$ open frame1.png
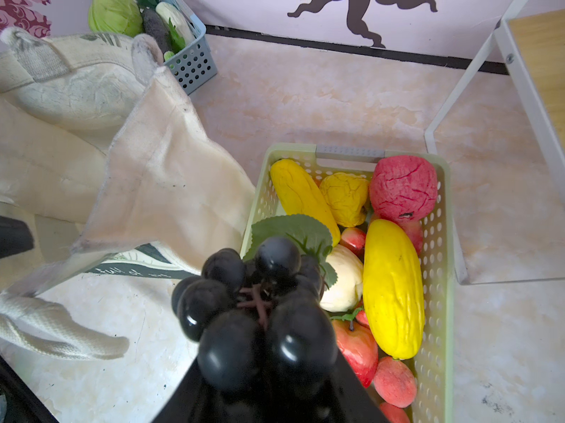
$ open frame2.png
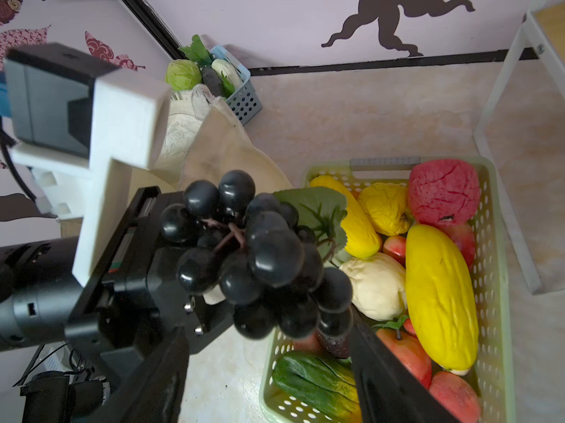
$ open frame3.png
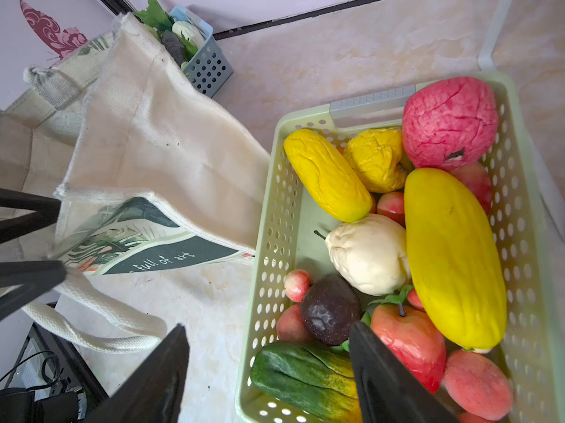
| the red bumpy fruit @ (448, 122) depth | 179 mm |
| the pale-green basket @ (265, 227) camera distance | 255 mm |
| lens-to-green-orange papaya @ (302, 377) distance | 213 mm |
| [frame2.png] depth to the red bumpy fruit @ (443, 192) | 242 mm |
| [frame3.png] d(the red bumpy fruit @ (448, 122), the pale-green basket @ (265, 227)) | 177 mm |
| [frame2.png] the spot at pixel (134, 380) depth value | 66 mm |
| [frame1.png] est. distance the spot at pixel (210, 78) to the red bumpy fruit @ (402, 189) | 428 mm |
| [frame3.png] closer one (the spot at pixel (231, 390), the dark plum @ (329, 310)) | the dark plum @ (329, 310) |
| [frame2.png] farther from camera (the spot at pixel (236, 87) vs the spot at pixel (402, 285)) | the spot at pixel (236, 87) |
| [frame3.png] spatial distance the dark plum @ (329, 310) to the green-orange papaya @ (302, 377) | 58 mm |
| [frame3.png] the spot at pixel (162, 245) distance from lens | 218 mm |
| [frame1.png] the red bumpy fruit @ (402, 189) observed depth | 241 mm |
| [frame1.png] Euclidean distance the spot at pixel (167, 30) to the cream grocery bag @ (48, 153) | 313 mm |
